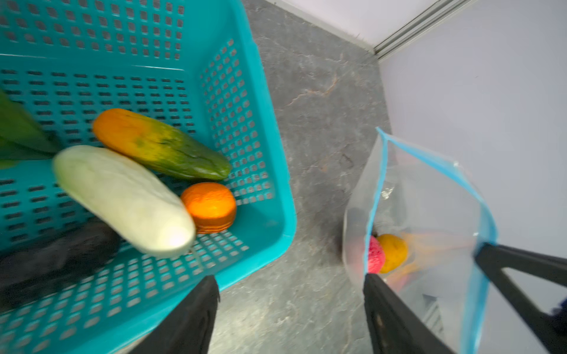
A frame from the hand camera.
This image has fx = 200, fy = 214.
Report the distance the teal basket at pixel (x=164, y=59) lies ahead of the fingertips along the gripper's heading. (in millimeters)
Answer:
210 millimeters
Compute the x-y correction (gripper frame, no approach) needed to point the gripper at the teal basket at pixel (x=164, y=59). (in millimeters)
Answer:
Left: 144 millimeters; up: 96 millimeters
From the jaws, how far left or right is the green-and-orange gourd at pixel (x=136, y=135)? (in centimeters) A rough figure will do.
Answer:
Left: 14 centimeters
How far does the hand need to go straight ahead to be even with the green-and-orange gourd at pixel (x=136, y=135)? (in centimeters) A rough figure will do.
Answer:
12 centimeters
